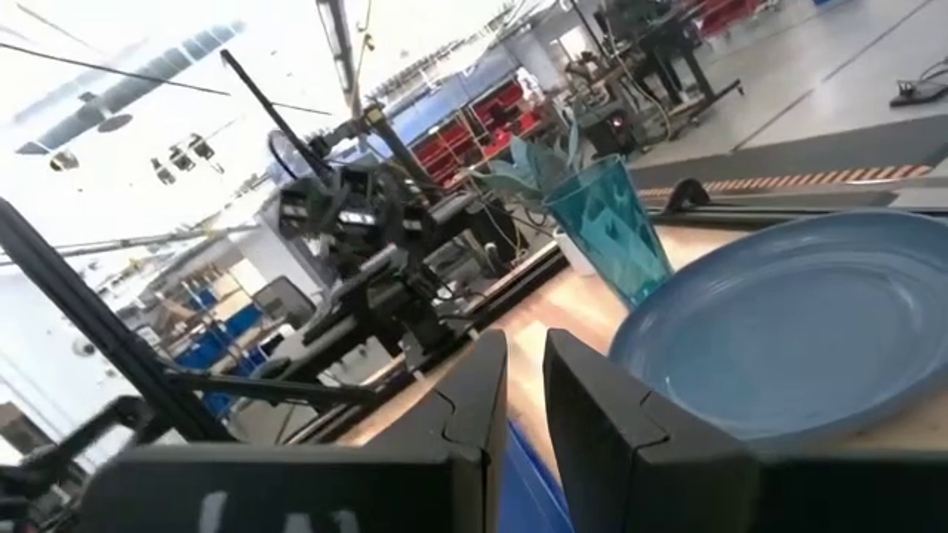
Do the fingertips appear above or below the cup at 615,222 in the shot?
below
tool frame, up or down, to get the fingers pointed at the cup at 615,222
down
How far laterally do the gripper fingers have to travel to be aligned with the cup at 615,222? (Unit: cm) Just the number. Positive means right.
12.6
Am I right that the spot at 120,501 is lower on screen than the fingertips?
yes
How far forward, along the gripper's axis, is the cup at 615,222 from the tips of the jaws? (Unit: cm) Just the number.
37.4
